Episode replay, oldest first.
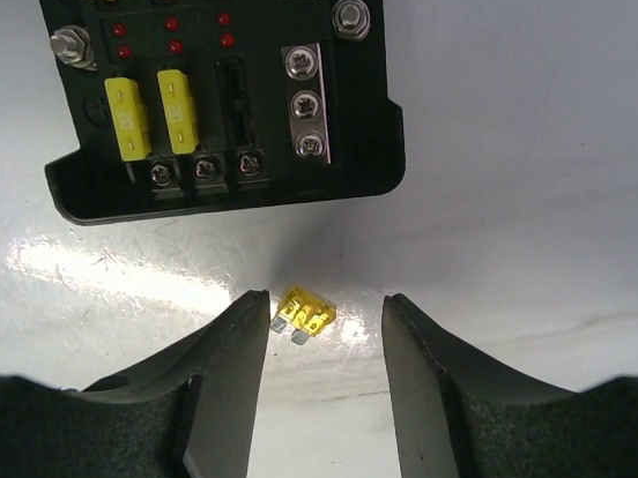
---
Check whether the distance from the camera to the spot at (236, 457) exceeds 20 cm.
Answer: No
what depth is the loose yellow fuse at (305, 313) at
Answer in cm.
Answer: The loose yellow fuse at (305, 313) is at a depth of 15.7 cm.
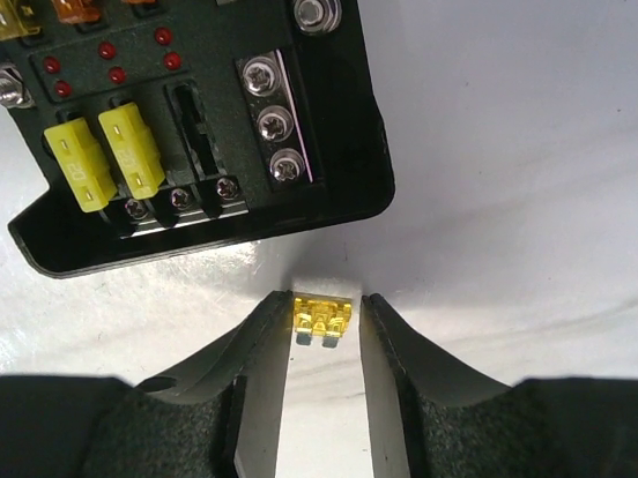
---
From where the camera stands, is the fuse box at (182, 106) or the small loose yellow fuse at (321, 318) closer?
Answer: Comparing the fuse box at (182, 106) with the small loose yellow fuse at (321, 318), the nearer to the camera is the fuse box.
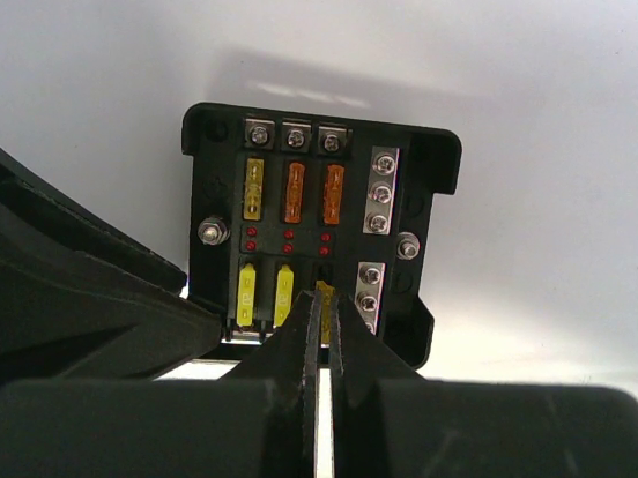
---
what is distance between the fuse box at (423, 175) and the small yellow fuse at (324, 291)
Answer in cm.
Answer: A string stretched from the fuse box at (423, 175) to the small yellow fuse at (324, 291) would measure 5.1 cm.
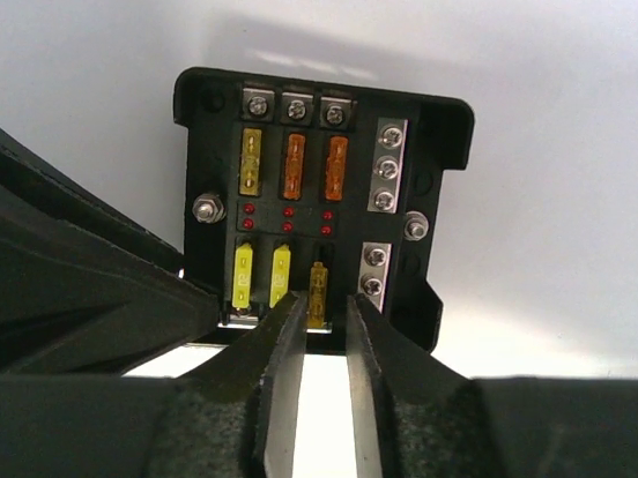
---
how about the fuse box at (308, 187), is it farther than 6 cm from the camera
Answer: Yes
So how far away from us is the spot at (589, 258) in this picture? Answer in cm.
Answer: In this image, the depth of the spot at (589, 258) is roughly 18.3 cm.
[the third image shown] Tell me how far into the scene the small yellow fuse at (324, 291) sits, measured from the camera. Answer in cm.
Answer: From where the picture was taken, the small yellow fuse at (324, 291) is about 14.3 cm away.
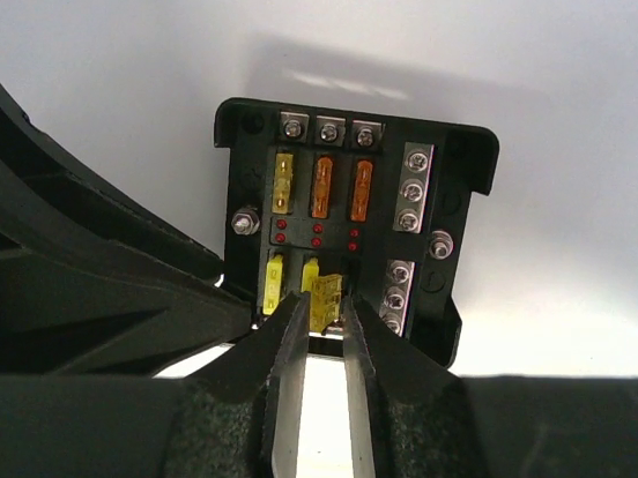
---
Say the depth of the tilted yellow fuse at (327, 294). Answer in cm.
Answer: The camera sees the tilted yellow fuse at (327, 294) at a depth of 15.4 cm.
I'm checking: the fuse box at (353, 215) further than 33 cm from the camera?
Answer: No
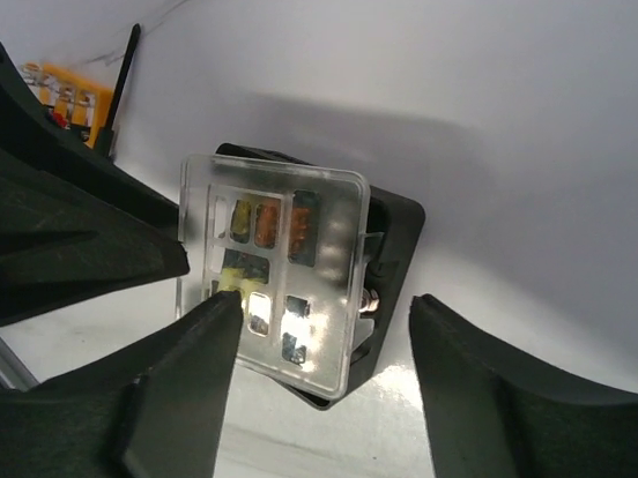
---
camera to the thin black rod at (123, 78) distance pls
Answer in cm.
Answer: The distance from the camera to the thin black rod at (123, 78) comes out to 28.2 cm.
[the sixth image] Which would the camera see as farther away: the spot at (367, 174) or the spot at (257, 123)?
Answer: Of the two, the spot at (367, 174) and the spot at (257, 123), the farther is the spot at (257, 123).
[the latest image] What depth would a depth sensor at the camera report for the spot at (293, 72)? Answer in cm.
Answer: The estimated depth of the spot at (293, 72) from the camera is 21.2 cm.
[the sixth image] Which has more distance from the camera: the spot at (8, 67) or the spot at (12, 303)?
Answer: Between the spot at (12, 303) and the spot at (8, 67), the object deeper in the scene is the spot at (8, 67).
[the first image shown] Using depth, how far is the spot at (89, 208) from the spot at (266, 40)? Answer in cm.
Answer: The distance from the spot at (89, 208) to the spot at (266, 40) is 6.1 cm.
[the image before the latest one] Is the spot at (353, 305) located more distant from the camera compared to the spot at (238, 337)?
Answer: No
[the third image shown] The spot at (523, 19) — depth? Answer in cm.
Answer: The depth of the spot at (523, 19) is 16.5 cm.
